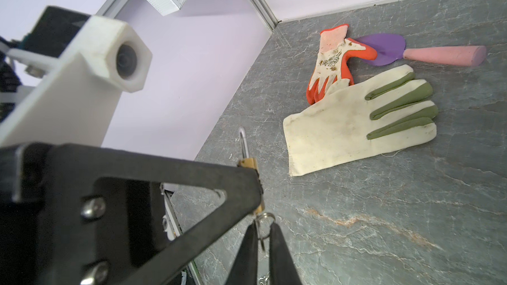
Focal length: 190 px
Closer to the gripper's fingertips: the cream glove near (371, 118) or the pink handle?
a. the pink handle
b. the cream glove
b. the cream glove

The orange glove near (339, 48) is fixed. To meet it, should the pink handle go farther from the camera or closer to the camera? Select one of those two.
a. farther
b. closer
a. farther

Given that the orange glove near (339, 48) won't move, must the pink handle go left or right to reach it?
a. left
b. right
a. left

Which way in the image, up or down, should the robot move the cream glove near (371, 118) to put it at the orange glove near (339, 48)?
a. up
b. down
a. up

